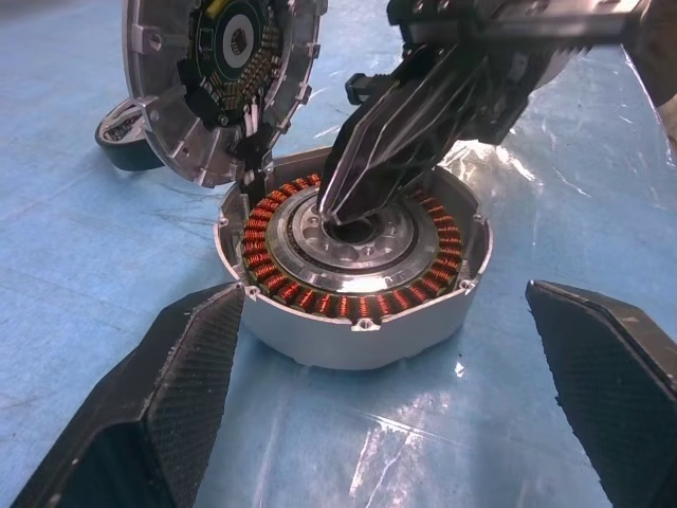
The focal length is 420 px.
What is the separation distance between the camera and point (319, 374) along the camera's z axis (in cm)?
13.5

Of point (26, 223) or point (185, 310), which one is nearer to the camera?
point (185, 310)

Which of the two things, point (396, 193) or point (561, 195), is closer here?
point (396, 193)

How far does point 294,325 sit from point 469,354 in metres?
0.063

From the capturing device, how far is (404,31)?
0.459 feet

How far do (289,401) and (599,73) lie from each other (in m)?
0.371

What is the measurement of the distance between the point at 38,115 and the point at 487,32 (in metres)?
0.269

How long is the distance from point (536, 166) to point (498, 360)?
138 millimetres

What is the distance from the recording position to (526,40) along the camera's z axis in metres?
0.118

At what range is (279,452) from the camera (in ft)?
0.385

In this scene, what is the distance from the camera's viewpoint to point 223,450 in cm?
11.7

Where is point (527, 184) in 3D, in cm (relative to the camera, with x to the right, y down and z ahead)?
(9.9, -3.8, 21.8)

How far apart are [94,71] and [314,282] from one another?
29.2cm

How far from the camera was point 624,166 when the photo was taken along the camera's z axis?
0.236m

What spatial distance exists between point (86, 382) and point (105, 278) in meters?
0.046

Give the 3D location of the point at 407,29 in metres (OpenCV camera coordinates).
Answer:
(0.023, -0.076, 0.138)

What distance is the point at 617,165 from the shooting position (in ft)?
0.776

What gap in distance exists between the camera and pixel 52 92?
0.926 ft

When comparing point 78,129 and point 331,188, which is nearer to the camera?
point 331,188

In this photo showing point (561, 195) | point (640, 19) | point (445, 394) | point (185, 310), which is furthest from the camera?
point (561, 195)

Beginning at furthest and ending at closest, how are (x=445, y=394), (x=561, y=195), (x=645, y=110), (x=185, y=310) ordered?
(x=645, y=110) > (x=561, y=195) > (x=445, y=394) > (x=185, y=310)

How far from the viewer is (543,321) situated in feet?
0.315

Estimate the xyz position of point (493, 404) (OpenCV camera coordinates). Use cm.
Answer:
(4.8, 4.5, 12.8)
